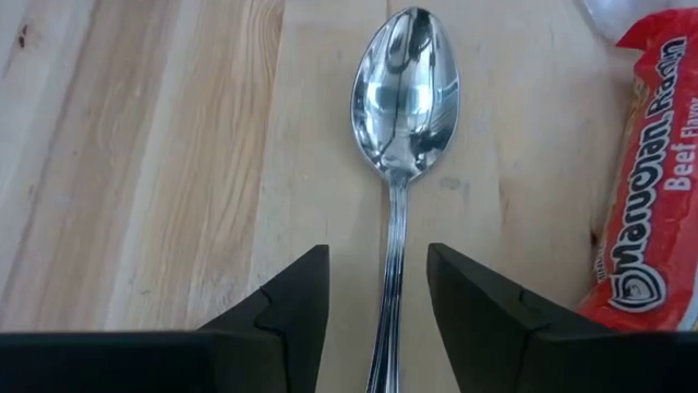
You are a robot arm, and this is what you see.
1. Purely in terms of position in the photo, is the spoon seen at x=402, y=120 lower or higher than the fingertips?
In the photo, the spoon seen at x=402, y=120 appears higher than the fingertips.
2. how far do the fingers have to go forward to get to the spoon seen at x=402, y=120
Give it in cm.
Around 2.2 cm forward.
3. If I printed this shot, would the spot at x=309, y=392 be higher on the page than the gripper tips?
Nope.
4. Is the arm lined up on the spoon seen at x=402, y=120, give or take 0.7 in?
nope
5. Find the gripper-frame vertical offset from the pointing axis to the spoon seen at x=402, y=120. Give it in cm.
It's 4.0 cm up in the gripper's frame.
